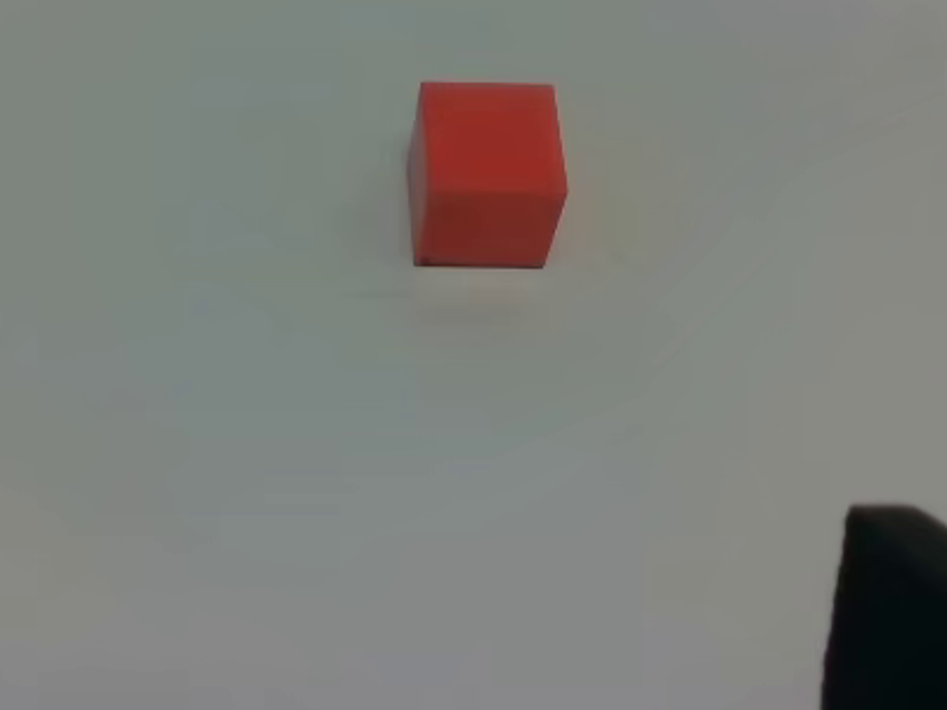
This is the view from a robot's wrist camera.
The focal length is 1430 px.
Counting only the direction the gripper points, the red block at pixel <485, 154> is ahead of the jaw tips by 249 millimeters.
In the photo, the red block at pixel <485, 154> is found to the right of the gripper.
